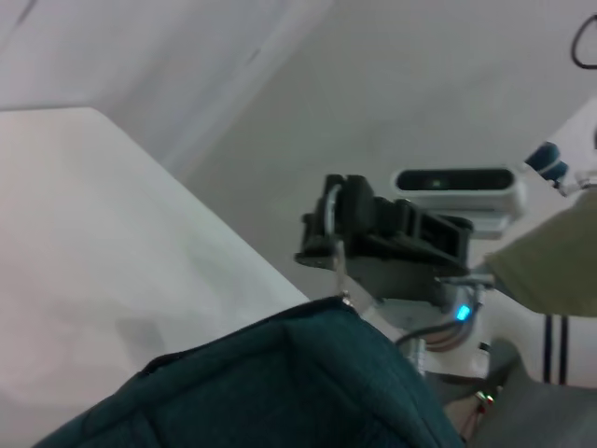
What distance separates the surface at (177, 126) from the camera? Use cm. Estimated at 117cm.
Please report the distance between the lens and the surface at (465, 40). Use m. That's 1.49m.
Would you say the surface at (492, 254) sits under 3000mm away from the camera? Yes
